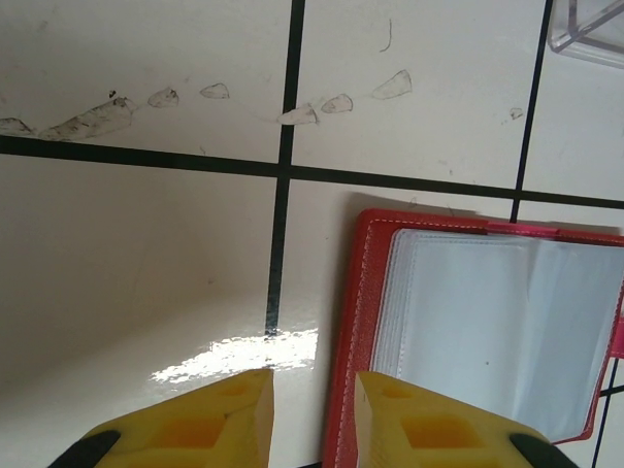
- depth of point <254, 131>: 11 centimeters
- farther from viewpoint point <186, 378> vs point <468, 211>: Point <468, 211>
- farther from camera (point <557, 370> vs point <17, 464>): Point <557, 370>
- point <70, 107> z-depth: 9 centimeters
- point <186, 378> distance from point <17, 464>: 4 centimeters
